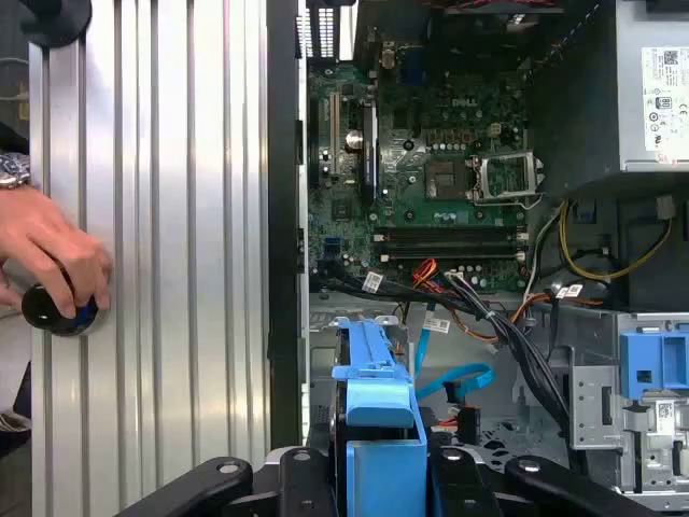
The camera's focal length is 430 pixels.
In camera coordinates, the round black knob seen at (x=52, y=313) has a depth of 411mm.
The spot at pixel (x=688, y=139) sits 315mm from the camera.
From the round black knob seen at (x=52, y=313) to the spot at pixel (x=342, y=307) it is 287mm.
